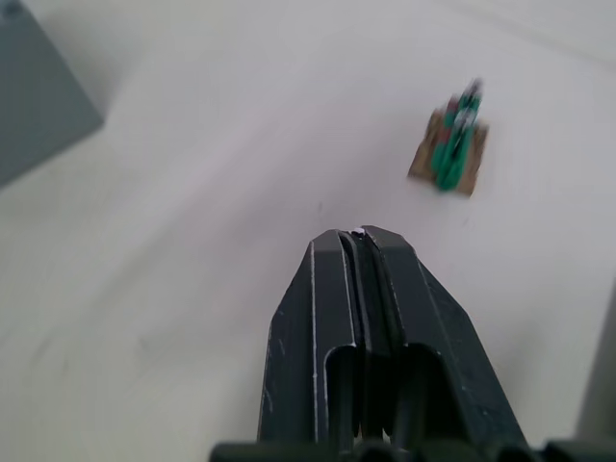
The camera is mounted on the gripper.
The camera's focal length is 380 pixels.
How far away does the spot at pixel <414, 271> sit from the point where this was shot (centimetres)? 7.0 cm
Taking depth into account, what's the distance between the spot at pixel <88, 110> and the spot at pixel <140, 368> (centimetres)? 11.1 cm
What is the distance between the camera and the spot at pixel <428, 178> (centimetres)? 15.4 cm
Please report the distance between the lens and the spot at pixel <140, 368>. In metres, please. 0.117 m
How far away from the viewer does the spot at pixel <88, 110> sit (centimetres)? 16.0 cm
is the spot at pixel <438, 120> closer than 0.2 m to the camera yes
